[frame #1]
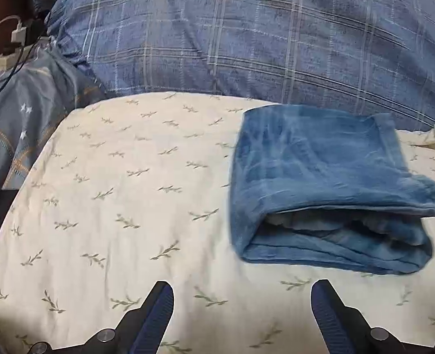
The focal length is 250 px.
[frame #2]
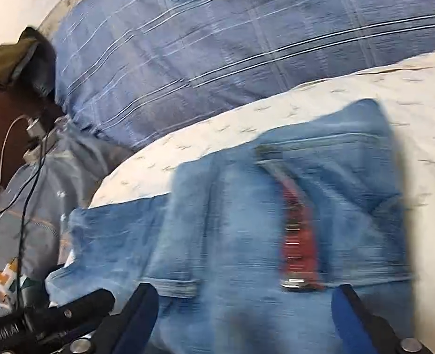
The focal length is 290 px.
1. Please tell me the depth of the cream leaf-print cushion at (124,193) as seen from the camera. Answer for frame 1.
About 32.2 cm from the camera.
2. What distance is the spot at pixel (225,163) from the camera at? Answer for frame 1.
About 36.7 cm from the camera.
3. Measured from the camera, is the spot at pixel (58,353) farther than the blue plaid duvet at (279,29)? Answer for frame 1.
no
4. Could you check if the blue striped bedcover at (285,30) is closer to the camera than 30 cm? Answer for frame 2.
no
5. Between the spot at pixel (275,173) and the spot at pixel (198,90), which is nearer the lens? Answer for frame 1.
Looks like the spot at pixel (275,173).
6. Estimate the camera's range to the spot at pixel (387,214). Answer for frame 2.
About 15.5 cm.
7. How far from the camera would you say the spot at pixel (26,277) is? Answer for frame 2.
Around 41.5 cm.
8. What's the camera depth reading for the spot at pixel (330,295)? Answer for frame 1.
I'd estimate 8.8 cm.
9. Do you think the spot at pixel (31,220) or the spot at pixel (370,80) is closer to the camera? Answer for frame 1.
the spot at pixel (31,220)
